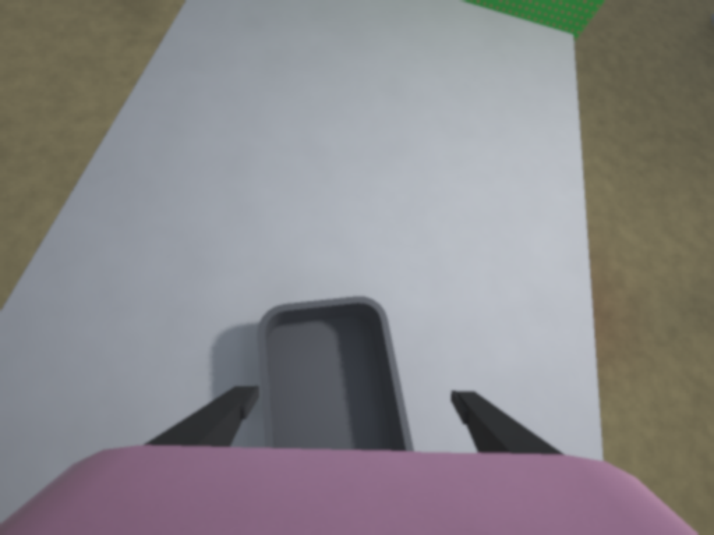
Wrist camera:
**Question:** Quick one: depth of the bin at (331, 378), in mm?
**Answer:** About 433 millimeters

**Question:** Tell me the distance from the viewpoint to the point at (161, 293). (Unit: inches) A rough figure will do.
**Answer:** About 17 inches

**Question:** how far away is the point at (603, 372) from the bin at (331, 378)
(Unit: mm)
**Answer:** About 1264 millimeters

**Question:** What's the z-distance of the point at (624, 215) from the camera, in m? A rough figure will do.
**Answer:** About 1.62 meters

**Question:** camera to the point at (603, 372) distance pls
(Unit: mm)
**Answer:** About 1323 millimeters

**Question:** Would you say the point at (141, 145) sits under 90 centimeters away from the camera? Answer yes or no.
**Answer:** Yes

